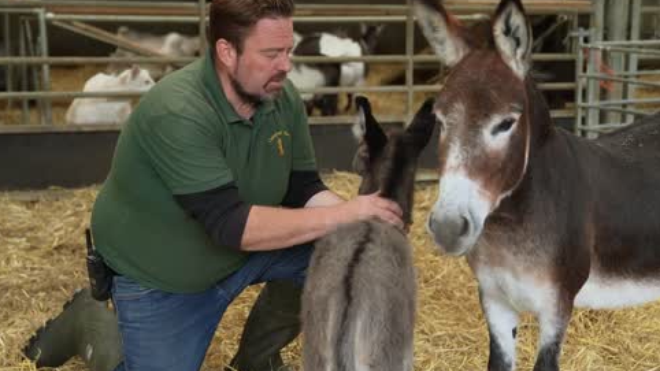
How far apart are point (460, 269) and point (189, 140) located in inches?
109

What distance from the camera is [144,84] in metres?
8.93

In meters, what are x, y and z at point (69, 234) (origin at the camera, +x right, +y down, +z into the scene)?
(-1.93, 0.37, 6.56)

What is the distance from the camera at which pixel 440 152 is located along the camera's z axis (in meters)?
2.87

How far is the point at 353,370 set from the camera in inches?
114

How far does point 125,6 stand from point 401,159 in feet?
16.5

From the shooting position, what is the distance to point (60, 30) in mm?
13537

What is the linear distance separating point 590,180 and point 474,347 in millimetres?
1527

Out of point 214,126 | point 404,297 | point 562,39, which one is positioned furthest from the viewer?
point 562,39

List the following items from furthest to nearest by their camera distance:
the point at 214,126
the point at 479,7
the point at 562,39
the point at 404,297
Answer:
the point at 562,39 > the point at 479,7 > the point at 214,126 > the point at 404,297

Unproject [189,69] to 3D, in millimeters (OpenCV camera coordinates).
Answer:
(-587, -487, 3714)

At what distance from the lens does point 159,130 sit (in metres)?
3.44

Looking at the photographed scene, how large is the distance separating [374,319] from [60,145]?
555cm

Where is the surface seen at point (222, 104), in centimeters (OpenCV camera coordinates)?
(-43, -32, 356)

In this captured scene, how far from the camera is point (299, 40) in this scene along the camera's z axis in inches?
421

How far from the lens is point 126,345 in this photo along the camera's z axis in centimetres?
374

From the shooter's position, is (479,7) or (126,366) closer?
(126,366)

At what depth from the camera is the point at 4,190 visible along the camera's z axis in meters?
7.68

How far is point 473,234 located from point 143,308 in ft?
5.31

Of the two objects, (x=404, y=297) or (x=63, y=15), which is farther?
(x=63, y=15)

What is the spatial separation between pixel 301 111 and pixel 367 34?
316 inches

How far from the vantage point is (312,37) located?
10.6 metres

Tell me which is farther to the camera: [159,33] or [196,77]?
[159,33]
